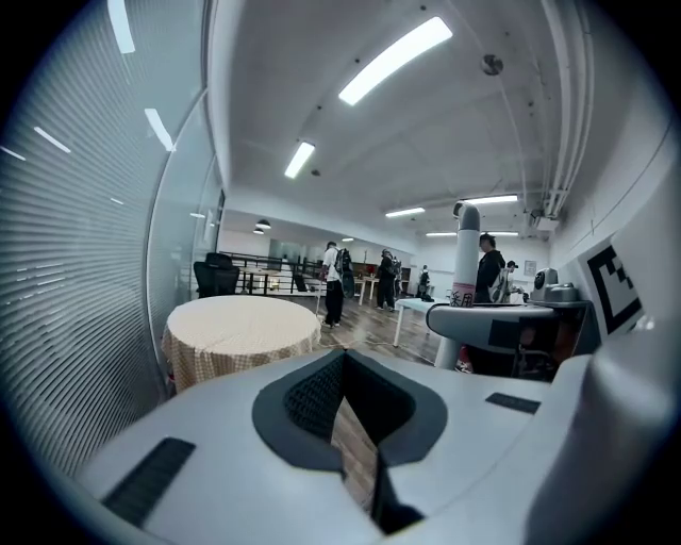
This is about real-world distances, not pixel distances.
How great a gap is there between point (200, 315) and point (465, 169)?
4798 mm

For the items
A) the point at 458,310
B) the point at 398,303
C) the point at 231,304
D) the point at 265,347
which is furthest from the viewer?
the point at 398,303

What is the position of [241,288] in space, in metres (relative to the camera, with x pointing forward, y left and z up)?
(3.755, 2.598, -0.453)

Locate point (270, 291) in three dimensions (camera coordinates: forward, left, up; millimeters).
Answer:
(4176, 1939, -538)

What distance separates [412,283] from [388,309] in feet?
7.577

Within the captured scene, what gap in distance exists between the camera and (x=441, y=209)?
4460mm

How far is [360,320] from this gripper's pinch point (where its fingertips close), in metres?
3.322

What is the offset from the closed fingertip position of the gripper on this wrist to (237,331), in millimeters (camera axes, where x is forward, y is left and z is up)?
(628, 557, -265)

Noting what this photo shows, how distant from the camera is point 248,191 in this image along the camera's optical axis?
3.445 metres

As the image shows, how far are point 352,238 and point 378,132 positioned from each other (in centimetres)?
325.5

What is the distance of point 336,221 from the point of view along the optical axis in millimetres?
4835

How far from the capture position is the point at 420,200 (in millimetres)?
4464

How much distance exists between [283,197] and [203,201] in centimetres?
258.4

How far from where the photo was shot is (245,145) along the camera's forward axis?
251.7 cm

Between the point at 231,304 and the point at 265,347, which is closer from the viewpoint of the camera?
the point at 265,347

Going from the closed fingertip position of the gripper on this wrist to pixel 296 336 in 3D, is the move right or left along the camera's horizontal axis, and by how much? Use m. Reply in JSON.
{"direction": "left", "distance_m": 0.255}

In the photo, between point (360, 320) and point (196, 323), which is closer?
point (196, 323)

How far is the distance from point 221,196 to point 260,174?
1.240 m

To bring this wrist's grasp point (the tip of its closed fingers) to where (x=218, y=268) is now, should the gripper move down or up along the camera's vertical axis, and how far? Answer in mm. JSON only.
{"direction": "up", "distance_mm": 81}

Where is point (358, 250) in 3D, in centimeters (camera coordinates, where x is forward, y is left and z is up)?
(565.3, -57.0, 73.7)

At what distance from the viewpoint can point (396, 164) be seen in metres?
3.180

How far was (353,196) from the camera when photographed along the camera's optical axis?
4.889 metres

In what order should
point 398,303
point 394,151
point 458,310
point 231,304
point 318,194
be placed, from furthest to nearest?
1. point 318,194
2. point 394,151
3. point 398,303
4. point 231,304
5. point 458,310

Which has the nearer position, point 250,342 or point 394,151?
point 250,342

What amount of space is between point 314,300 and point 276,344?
380.0cm

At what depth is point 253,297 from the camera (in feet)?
4.516

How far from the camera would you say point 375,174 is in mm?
3684
